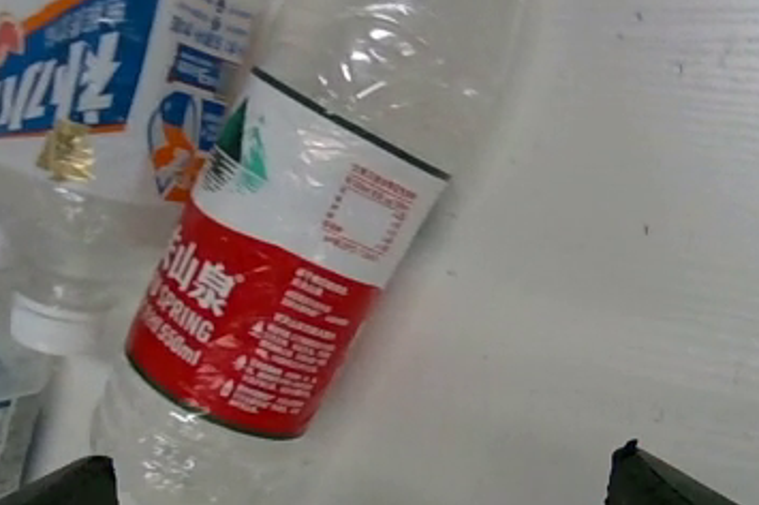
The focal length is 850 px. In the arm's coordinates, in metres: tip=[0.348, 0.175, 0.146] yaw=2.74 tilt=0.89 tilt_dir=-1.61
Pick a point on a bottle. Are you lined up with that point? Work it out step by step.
Bottle: at (379, 78)
Spot straight below the gripper: (533, 401)
Offset right in the image ~ -0.026 m
Offset up in the image ~ 0.088 m
Image right, in the arm's axes = (cos(yaw), sin(yaw)) = (cos(2.74), sin(2.74)) = (-0.920, 0.391)
Image up, in the arm's axes = (-sin(yaw), cos(yaw)) = (-0.391, -0.920)
Move = offset right * image right + offset up * image up = -0.026 * (-0.920, 0.391) + 0.088 * (-0.391, -0.920) = (-0.010, -0.091) m
Goal = tip + move = (0.348, 0.175) + (-0.010, -0.091) = (0.338, 0.084) m
Length of the move = sqrt((-0.010)**2 + (-0.091)**2) = 0.092 m
Lined up (within 0.02 m)? 0.092 >= 0.02, so no
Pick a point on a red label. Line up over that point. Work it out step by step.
Red label: at (242, 332)
Spot straight below the gripper: (533, 401)
Offset right in the image ~ -0.064 m
Offset up in the image ~ 0.023 m
Image right, in the arm's axes = (cos(yaw), sin(yaw)) = (cos(2.74), sin(2.74)) = (-0.920, 0.391)
Image up, in the arm's axes = (-sin(yaw), cos(yaw)) = (-0.391, -0.920)
Move = offset right * image right + offset up * image up = -0.064 * (-0.920, 0.391) + 0.023 * (-0.391, -0.920) = (0.050, -0.046) m
Goal = tip + move = (0.348, 0.175) + (0.050, -0.046) = (0.398, 0.129) m
Length of the move = sqrt(0.050**2 + (-0.046)**2) = 0.068 m
Already lined up (within 0.02 m)? 0.068 >= 0.02, so no
